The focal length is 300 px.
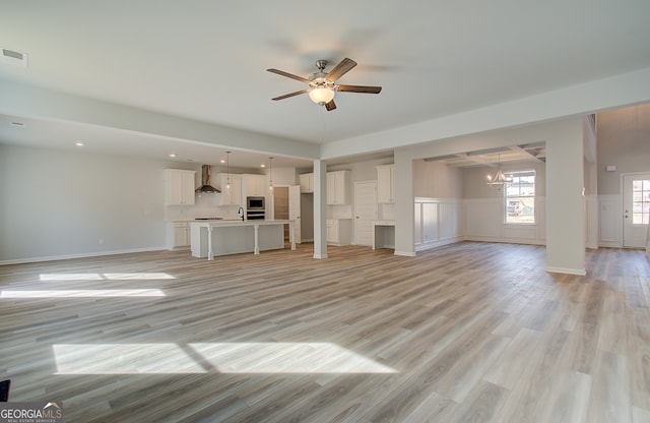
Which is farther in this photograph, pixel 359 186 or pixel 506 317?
pixel 359 186

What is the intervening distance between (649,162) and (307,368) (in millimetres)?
11339

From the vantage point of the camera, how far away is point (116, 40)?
9.17ft

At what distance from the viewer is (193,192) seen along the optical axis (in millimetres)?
9711

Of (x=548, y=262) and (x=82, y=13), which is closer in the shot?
(x=82, y=13)

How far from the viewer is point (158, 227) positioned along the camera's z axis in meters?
9.42

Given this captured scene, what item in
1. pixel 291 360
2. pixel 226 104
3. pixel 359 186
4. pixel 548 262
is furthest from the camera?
pixel 359 186

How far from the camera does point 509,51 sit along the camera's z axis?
305 cm

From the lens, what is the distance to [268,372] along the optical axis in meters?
2.21

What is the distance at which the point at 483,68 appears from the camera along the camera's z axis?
3.44 meters

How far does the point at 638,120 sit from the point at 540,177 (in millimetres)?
2725

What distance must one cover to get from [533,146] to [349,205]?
5.52m

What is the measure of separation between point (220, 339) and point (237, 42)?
2828mm

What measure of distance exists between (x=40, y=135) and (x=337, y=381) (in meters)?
7.92

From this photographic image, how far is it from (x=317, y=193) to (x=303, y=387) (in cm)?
592

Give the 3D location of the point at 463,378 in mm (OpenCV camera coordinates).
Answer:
(980, 1181, 2098)

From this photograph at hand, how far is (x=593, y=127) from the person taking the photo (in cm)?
819

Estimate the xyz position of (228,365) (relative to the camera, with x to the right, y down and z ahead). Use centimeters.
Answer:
(-76, 120, 232)

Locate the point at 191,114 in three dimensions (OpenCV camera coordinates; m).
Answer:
(-2.23, -1.62, 4.95)

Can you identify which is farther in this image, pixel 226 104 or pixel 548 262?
pixel 548 262

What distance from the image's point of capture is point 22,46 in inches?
114

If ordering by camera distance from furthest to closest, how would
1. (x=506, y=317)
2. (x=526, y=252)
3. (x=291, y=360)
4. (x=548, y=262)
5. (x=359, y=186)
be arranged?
(x=359, y=186)
(x=526, y=252)
(x=548, y=262)
(x=506, y=317)
(x=291, y=360)

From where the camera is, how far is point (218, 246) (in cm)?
800
